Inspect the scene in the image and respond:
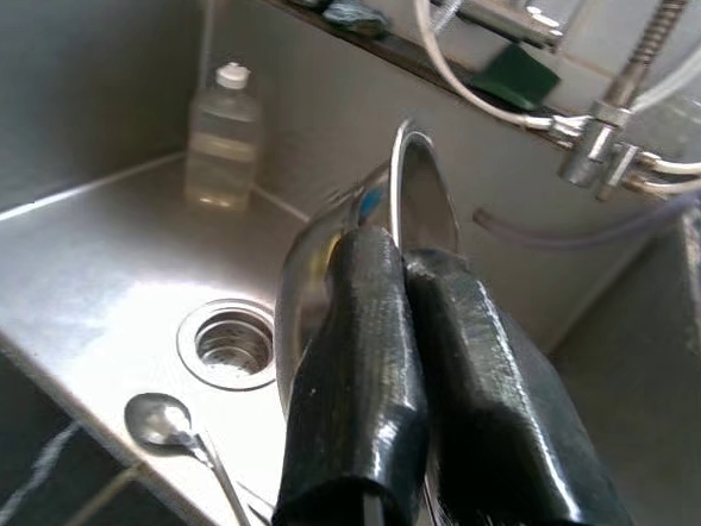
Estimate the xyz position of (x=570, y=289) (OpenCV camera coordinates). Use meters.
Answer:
(0.219, 0.026, 0.482)

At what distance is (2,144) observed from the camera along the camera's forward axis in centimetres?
42.8

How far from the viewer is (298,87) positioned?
54.2 cm

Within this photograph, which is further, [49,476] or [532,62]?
[532,62]

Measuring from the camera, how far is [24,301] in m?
0.413

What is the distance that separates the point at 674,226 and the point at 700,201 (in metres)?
0.039

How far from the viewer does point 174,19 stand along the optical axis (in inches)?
20.31

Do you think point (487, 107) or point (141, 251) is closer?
point (487, 107)

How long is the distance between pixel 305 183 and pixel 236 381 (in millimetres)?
274

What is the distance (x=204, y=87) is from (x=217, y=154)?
0.376 ft

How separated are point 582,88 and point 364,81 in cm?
21.3

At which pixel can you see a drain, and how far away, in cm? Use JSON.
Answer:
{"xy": [229, 342], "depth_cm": 47.6}

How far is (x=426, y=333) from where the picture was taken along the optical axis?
68 mm

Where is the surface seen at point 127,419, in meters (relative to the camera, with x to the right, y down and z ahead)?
(-0.172, 0.121, 0.366)

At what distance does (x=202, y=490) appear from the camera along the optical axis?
13.71 inches

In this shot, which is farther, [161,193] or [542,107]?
[161,193]

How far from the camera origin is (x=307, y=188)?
0.603 meters

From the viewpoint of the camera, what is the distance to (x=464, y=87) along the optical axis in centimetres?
43.4
